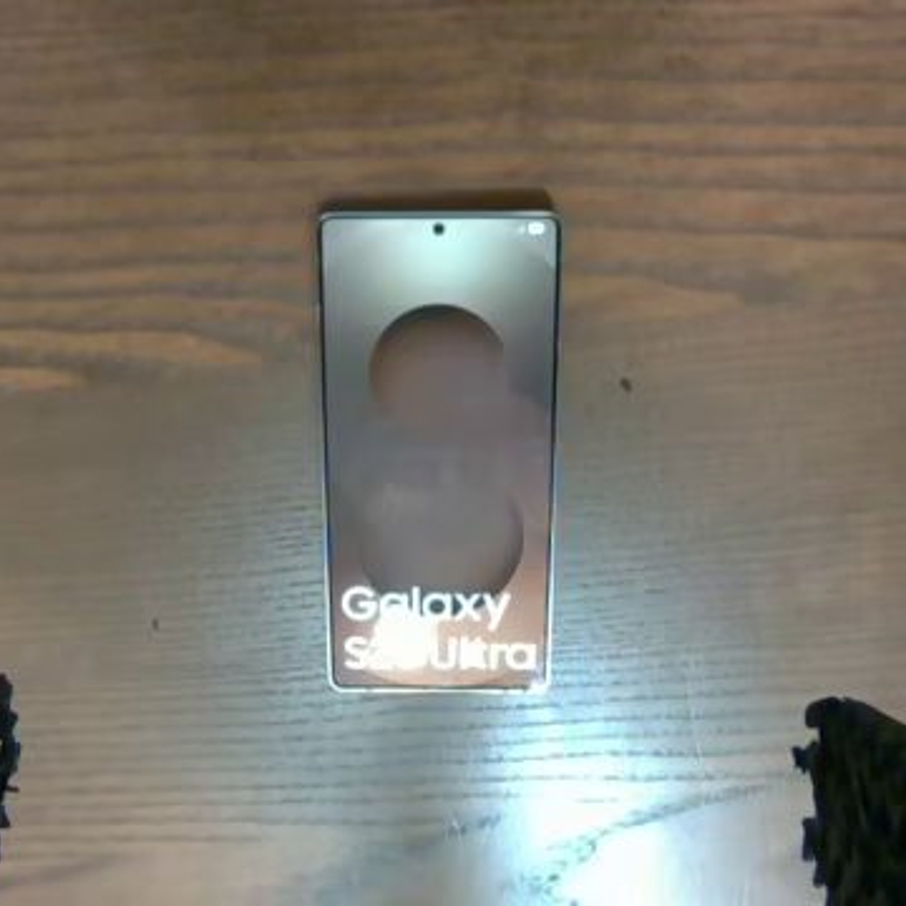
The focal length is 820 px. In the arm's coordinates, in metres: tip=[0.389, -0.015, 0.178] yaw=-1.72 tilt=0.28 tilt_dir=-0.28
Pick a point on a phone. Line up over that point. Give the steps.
Phone: pixel (436, 454)
Spot straight below the gripper: (406, 459)
Error right in the picture ~ 0.010 m
Error up in the picture ~ 0.002 m
Picture right, in the arm's axes = (cos(yaw), sin(yaw)) = (cos(-1.72), sin(-1.72)) = (-0.149, -0.989)
Picture up, in the arm's axes = (-sin(yaw), cos(yaw)) = (0.989, -0.149)
Move = error right * picture right + error up * picture up = 0.010 * (-0.149, -0.989) + 0.002 * (0.989, -0.149) = (0.000, -0.010) m
New position = tip + move = (0.389, -0.015) + (0.000, -0.010) = (0.389, -0.025) m
Length of the move = sqrt(0.000**2 + (-0.010)**2) = 0.010 m
Already lined up (within 0.02 m)? 0.010 < 0.02, so yes
